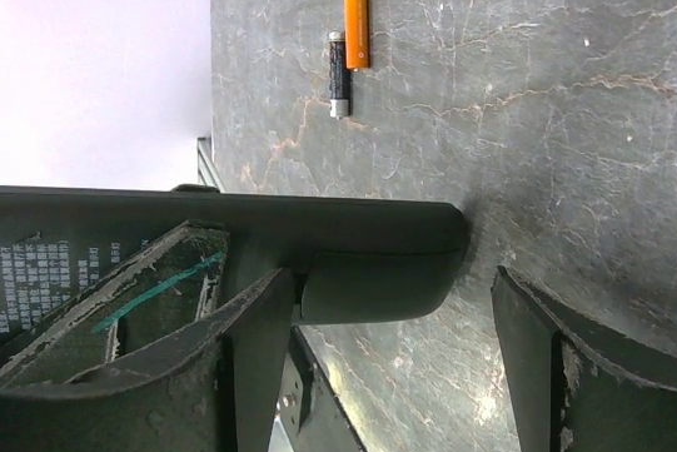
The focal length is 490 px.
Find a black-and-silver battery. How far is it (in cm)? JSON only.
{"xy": [341, 74], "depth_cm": 24.7}
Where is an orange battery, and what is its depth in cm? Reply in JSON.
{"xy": [357, 23], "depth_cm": 22.4}
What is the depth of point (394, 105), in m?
0.218
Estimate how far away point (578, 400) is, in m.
0.081
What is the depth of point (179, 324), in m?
0.145
